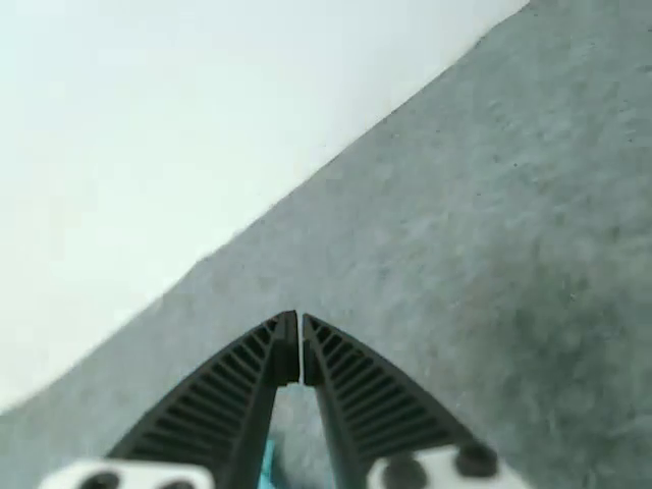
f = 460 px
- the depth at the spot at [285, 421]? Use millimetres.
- 366 mm
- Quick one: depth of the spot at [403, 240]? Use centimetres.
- 40.9 cm
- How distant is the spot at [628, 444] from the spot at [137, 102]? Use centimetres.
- 44.4 cm
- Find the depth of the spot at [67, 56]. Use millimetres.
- 374 mm
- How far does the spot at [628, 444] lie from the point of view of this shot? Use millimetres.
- 254 mm
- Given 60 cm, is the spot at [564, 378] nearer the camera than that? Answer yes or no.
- Yes
